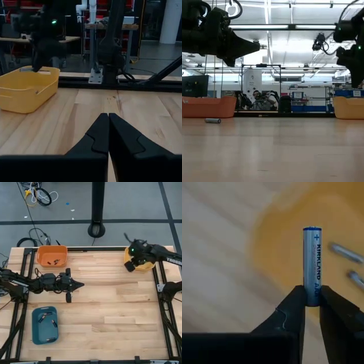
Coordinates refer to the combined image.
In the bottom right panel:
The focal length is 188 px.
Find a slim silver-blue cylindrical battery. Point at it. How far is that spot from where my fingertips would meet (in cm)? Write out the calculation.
Where the fingertips would meet: at (310, 293), depth ≈ 10.9 cm
Slim silver-blue cylindrical battery: at (311, 265), depth ≈ 9.7 cm
Forward = object depth − fingertip depth = 9.7 − 10.9 = -1.2 cm
Right of the fingertips ≈ 0.0 cm
Down from the fingertips ≈ -1.7 cm
Total distance = √(forward² + right² + down²) = √((-1.2)² + 0.0² + (-1.7)²) = 2.1 cm
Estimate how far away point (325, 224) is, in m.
0.227
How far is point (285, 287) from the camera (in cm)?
22.0
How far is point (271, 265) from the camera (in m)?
0.219
